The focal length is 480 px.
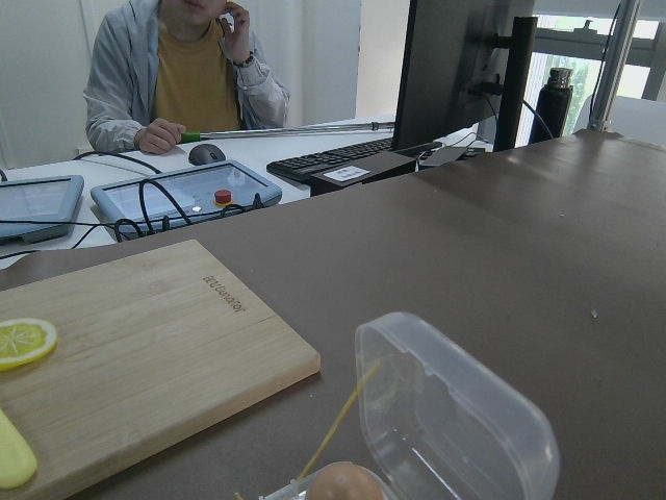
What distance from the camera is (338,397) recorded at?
1.277 ft

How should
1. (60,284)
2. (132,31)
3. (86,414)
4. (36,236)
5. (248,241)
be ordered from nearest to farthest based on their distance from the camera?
1. (86,414)
2. (60,284)
3. (248,241)
4. (36,236)
5. (132,31)

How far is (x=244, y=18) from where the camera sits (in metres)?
1.275

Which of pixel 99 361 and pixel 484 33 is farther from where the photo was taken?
pixel 484 33

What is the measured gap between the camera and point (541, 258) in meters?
0.691

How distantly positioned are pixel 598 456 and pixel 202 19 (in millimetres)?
1313

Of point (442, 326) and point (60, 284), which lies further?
point (442, 326)

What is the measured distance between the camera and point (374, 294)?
0.537 m

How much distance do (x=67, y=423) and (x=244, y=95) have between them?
1.289 m

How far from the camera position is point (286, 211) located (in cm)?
69.2

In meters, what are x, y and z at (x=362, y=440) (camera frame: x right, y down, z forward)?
(0.021, 0.137, 0.356)

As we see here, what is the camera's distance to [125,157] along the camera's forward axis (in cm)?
105.6

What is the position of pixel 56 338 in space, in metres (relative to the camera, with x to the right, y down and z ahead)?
(-0.209, 0.064, 0.365)

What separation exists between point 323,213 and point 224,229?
16.0cm

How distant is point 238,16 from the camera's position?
1266 millimetres

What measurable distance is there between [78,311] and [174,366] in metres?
0.106

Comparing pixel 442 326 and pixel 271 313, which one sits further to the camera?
pixel 442 326

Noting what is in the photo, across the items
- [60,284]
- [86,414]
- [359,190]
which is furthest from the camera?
[359,190]

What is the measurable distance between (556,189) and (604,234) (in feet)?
0.698

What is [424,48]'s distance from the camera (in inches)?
28.56

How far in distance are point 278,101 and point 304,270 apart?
3.376 feet

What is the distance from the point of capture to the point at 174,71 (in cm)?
136.9

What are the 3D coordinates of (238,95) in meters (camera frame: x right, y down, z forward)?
(-0.286, -0.476, 1.464)
